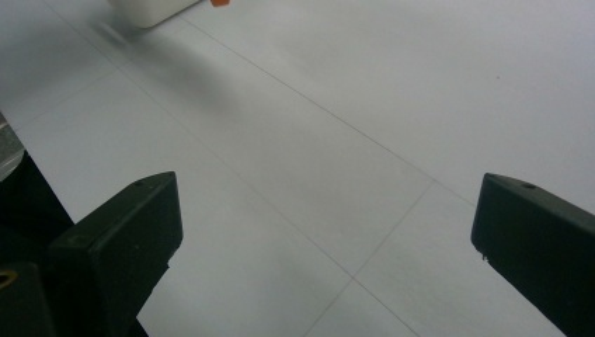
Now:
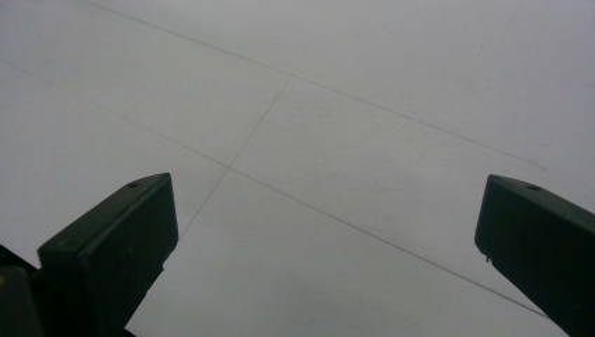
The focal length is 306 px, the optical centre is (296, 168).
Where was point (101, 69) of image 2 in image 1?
[235, 126]
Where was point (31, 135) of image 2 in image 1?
hidden
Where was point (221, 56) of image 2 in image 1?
[356, 138]
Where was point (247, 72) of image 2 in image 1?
[383, 163]
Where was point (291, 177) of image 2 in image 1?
[422, 310]
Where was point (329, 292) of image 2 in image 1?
out of view
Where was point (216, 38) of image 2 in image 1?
[353, 115]
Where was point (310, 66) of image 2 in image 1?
[456, 172]
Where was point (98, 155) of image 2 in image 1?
[221, 222]
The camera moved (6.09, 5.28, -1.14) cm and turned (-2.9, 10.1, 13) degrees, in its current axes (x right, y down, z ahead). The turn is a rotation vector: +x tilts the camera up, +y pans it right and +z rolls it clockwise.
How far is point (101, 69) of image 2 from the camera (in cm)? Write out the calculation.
Match in image 1: (235, 126)
Lens distortion: small
Corrected for the turn = (235, 126) rotated by (2.9, -10.1, -13) degrees = (166, 130)
Disparity in x = 166 − 101 = 65 px
Pixels from centre = 166 − 296 = -130 px
Depth = (focal length × move right − pixels from centre × move ahead) / disparity = (306 × 6.09 − (-130) × (-1.14)) / 65 = (1863.54 − 148.2) / 65 = 1715.34 / 65 = 26.4 cm
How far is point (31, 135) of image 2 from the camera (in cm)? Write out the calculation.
Match in image 1: hidden, so can't triangulate
Depth by eye ≈ 22.8 cm
